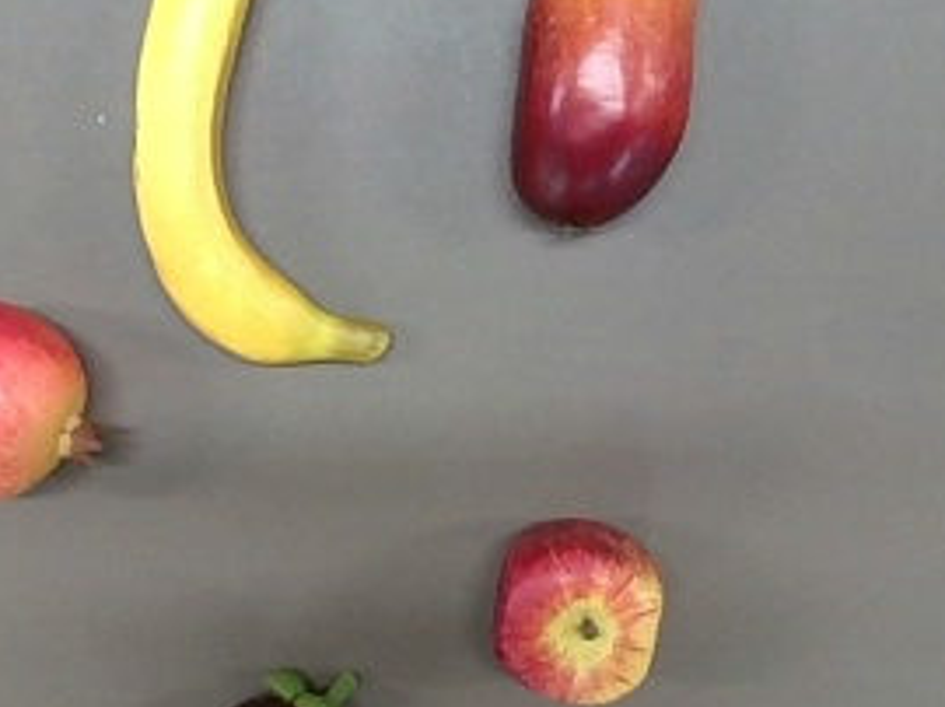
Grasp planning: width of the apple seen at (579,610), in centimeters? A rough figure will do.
6 centimeters.
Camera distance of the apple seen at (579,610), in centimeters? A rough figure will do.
51 centimeters.
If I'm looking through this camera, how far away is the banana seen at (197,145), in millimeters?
519 millimeters.
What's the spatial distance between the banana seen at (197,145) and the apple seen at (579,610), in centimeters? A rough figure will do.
23 centimeters.
